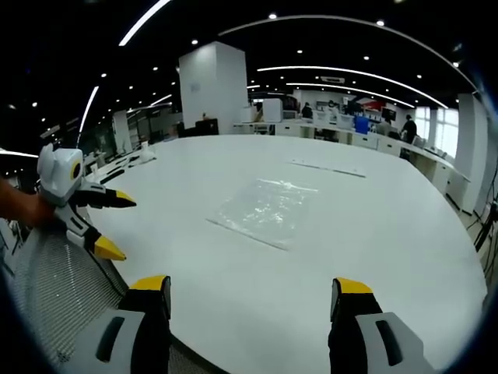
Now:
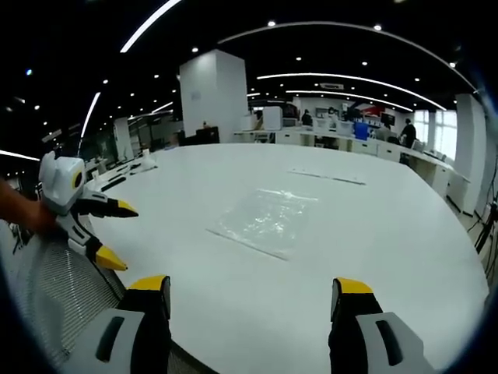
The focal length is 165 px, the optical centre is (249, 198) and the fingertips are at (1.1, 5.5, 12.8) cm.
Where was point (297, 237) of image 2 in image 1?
[297, 227]
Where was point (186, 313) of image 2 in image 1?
[187, 305]
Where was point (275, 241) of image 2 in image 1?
[275, 231]
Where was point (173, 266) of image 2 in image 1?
[172, 256]
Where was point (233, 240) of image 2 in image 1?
[231, 230]
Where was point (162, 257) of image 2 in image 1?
[161, 247]
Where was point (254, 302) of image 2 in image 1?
[253, 293]
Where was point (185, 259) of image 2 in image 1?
[184, 248]
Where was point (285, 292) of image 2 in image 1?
[285, 284]
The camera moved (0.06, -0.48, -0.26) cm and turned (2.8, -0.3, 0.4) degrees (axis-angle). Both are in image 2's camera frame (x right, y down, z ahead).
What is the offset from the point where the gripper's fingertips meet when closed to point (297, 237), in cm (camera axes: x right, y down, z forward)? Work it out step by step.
Match in image 1: (297, 227)
Lens distortion: small
With the camera's turn undone = (297, 227) rotated by (-2.8, 0.3, -0.4) degrees = (299, 235)
Shift in x = 299 - 297 = 2 px, too small to triangulate
Depth ≈ 27.4 cm
Right of the camera ≈ 8.4 cm
Down from the camera ≈ 6.7 cm
From the fingertips = (right, down, depth) - fingertips = (8.4, 6.7, 27.4) - (1.1, 5.5, 12.8) = (7.3, 1.2, 14.6) cm
Is that point where the fingertips would close? no
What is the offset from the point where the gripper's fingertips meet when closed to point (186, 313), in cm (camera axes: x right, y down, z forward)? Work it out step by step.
Match in image 1: (187, 305)
Lens distortion: too large to triangulate
Depth ≈ 15.4 cm
Right of the camera ≈ -7.7 cm
Down from the camera ≈ 14.0 cm
From the fingertips = (right, down, depth) - fingertips = (-7.7, 14.0, 15.4) - (1.1, 5.5, 12.8) = (-8.8, 8.5, 2.6) cm
Is that point where the fingertips would close? no
